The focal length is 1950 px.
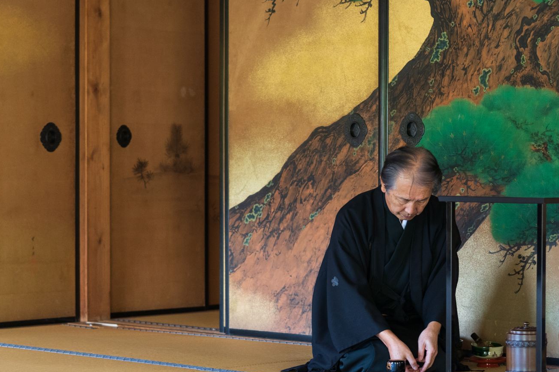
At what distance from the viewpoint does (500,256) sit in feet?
26.8

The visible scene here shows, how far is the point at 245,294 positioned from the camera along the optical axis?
9.71 meters

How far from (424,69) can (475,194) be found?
0.63 metres

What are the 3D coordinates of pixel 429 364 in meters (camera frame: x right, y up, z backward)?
(0.53, -0.63, -6.90)

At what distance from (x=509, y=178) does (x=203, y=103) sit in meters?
3.82

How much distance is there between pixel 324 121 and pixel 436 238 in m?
1.74

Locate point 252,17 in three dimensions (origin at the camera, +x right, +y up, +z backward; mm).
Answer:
(-134, 837, -9689)

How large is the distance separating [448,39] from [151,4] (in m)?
3.19

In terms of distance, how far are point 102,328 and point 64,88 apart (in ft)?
4.55

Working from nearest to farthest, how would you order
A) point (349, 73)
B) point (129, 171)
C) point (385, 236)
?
point (385, 236), point (349, 73), point (129, 171)

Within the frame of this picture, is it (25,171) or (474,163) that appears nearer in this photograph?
(474,163)

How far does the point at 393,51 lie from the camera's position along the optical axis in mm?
8736

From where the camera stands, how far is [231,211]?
982 cm

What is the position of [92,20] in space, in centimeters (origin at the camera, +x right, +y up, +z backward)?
(-103, 91, -1073)

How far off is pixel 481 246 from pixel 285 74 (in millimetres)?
1652

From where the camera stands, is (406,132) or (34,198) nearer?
(406,132)

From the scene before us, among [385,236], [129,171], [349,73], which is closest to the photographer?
[385,236]

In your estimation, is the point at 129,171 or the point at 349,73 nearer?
the point at 349,73

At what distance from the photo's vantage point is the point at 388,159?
23.9 feet

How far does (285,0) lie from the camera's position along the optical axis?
31.0 ft

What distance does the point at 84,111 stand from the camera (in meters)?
10.7

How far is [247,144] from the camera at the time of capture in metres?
9.71

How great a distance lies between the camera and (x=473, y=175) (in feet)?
27.3
